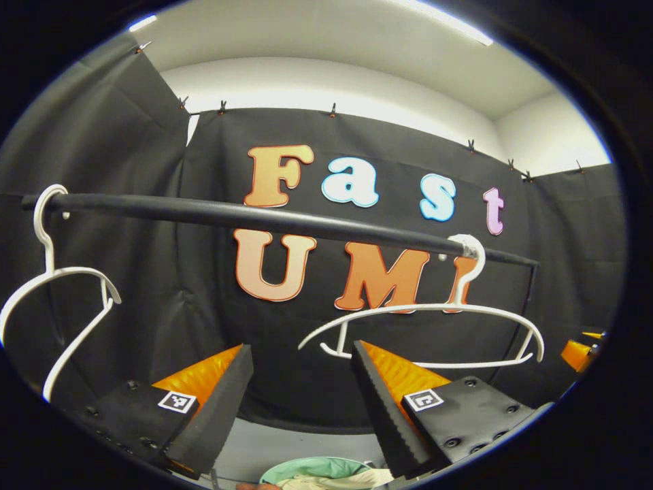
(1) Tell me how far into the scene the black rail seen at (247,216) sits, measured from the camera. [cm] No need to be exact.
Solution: I'd say 16 cm.
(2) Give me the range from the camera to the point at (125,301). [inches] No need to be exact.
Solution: The camera is 20 in from the point at (125,301).
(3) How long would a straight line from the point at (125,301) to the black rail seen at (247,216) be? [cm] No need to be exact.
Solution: About 79 cm apart.
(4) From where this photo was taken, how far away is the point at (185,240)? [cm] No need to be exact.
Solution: Somewhere near 85 cm.
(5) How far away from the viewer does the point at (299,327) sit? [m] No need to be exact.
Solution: I'd say 0.90 m.
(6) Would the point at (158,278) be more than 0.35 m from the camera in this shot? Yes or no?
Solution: yes
